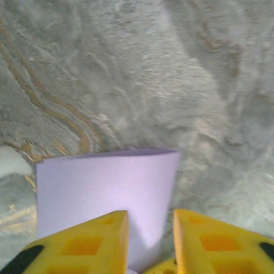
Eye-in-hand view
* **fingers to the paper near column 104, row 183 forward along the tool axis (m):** 0.05
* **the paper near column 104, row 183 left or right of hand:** left
